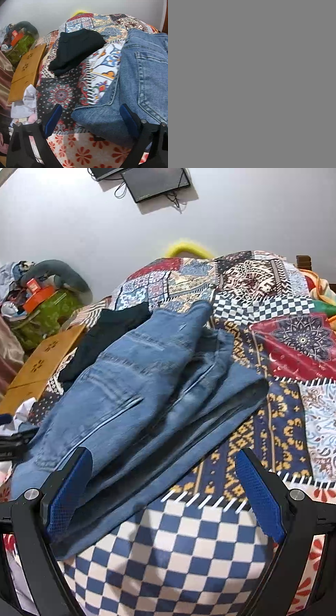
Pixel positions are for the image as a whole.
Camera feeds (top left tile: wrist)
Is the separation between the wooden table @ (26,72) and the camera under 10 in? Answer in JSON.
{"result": false}
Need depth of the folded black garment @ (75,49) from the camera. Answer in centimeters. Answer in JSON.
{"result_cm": 31.5}
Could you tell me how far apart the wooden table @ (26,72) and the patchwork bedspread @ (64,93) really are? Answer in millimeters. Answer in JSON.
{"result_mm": 417}
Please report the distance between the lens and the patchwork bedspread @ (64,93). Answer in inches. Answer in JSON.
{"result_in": 11.1}
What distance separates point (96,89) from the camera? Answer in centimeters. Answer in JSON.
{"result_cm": 17.2}
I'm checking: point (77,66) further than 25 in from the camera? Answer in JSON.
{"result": false}
